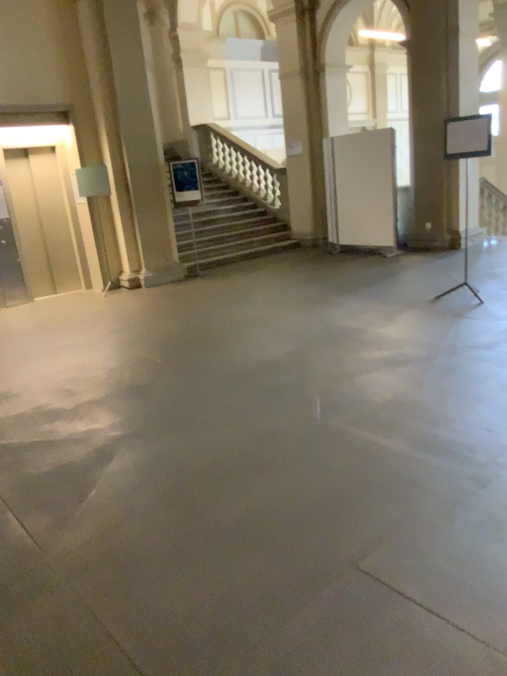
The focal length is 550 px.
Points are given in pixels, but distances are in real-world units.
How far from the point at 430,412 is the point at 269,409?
1016 mm

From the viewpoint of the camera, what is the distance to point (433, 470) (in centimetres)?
277

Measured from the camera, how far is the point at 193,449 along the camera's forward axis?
324 centimetres

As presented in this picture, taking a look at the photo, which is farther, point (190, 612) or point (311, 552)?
point (311, 552)

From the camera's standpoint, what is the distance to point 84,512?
273 centimetres

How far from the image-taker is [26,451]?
3447 mm

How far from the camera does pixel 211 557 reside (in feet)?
7.57

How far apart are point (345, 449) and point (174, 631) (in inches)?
56.3

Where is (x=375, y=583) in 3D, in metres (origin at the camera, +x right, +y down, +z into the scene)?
(0.46, 0.94, 2.06)

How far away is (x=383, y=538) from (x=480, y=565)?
0.38 metres

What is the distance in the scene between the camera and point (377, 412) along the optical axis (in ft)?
11.4

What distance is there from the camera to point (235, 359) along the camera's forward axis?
4703 mm

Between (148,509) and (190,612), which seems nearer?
(190,612)

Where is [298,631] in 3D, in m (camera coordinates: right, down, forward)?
(0.16, 1.03, 1.89)

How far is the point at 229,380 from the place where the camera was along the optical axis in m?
4.25

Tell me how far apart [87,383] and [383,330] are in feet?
8.56

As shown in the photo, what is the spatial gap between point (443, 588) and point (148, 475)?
162 centimetres

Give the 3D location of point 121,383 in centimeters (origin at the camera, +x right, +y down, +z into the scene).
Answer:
(-106, 42, 447)

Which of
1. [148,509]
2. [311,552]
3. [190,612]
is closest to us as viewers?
[190,612]

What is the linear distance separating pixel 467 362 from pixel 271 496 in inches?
82.9

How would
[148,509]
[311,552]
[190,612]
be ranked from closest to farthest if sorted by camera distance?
[190,612], [311,552], [148,509]

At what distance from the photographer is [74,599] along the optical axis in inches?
84.6
